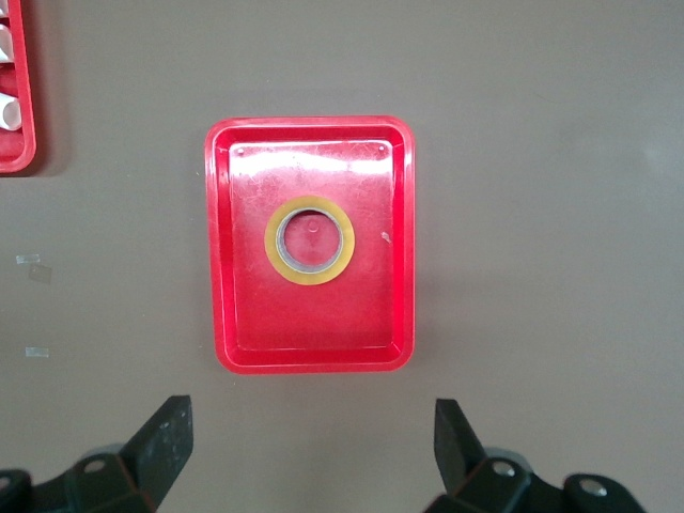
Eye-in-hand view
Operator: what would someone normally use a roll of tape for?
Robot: sticking or sealing things
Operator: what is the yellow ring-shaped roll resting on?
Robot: it's resting in the red tray in the middle.
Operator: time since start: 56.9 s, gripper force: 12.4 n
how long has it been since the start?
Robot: 56.9 s
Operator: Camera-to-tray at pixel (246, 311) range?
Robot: The camera is 0.572 m from the tray at pixel (246, 311).
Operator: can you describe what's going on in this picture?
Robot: a robot gripper's two black fingers poke in at the bottom, over a plain grey surface. in the middle there's a red tray with a yellow roll of tape in it. part of another red container holding white things shows at the top left, and a few small clear scraps are stuck to the surface on the left.
